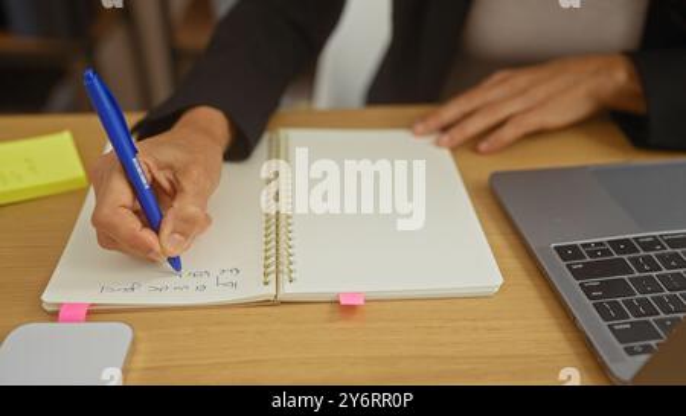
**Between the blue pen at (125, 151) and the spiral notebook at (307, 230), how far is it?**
Approximately 14.3 cm

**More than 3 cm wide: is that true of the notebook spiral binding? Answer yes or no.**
No

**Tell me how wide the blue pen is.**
Approximately 1.2 cm

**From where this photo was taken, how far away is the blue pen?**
Approximately 68.8 cm

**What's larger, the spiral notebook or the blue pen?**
The spiral notebook

